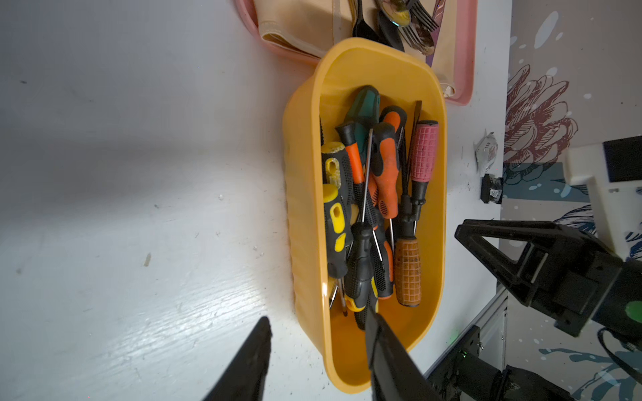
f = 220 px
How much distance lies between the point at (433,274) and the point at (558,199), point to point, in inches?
20.7
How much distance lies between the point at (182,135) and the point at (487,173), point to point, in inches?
21.5
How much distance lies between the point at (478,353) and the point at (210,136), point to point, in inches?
26.0
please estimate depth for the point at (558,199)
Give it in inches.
20.6
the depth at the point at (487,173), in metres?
0.470
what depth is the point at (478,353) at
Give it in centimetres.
49.9
